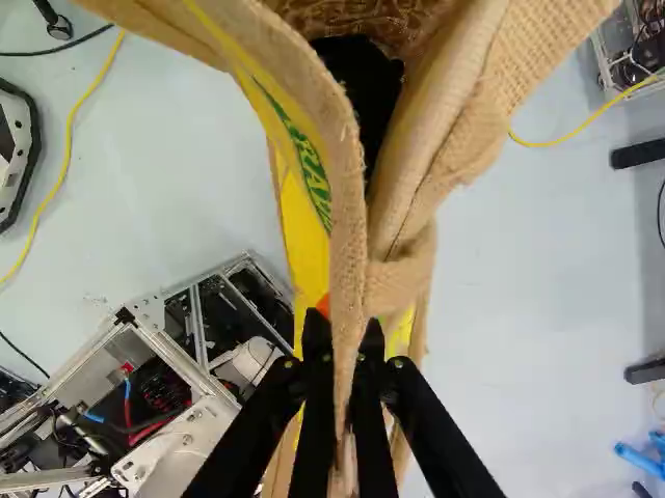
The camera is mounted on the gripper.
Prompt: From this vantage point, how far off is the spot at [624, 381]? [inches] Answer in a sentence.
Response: The estimated depth of the spot at [624, 381] from the camera is 39.4 in.

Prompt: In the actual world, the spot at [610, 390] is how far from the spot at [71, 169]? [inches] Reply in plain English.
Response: Straight-line distance, the spot at [610, 390] to the spot at [71, 169]: 89.8 in.

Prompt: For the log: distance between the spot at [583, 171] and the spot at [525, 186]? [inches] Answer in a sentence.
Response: Going straight from the spot at [583, 171] to the spot at [525, 186] covers 8.1 in.

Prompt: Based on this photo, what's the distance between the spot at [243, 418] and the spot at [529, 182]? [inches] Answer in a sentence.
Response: The direct distance between the spot at [243, 418] and the spot at [529, 182] works out to 41.9 in.

